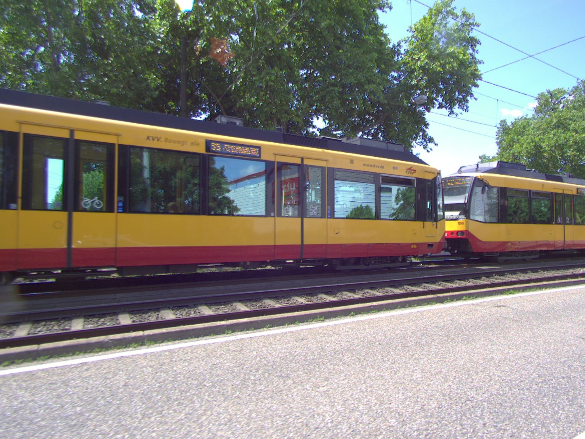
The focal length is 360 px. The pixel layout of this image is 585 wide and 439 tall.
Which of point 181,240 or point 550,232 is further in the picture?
point 550,232

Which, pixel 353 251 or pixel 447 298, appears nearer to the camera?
pixel 447 298

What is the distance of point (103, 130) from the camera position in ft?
23.7

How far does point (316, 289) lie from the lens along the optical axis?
8.22 m

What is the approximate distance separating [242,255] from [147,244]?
2.10 meters

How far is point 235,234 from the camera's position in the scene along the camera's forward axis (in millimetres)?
8457

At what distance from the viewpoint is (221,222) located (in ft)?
27.2

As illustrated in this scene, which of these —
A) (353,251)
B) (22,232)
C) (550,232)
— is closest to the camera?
(22,232)

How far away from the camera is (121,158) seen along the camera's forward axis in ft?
30.8

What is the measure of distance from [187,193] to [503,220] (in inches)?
471

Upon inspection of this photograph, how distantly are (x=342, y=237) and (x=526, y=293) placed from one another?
14.6ft

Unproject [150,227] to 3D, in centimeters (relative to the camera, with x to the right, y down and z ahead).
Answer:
(-292, 16, 759)

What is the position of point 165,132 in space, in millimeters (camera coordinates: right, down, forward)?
(-2684, -1771, 7781)

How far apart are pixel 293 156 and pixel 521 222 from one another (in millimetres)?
10453

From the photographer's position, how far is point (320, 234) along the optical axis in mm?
9591

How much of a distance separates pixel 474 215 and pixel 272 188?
8101 mm

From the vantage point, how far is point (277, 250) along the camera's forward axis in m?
8.98

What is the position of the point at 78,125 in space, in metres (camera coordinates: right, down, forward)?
(-4.05, -1.70, 7.01)

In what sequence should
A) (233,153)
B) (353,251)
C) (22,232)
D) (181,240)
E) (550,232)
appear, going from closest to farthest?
(22,232) < (181,240) < (233,153) < (353,251) < (550,232)

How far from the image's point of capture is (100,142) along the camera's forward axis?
721cm

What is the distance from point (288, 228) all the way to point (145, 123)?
12.8 feet

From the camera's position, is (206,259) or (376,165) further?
(376,165)

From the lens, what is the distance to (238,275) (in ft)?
34.2
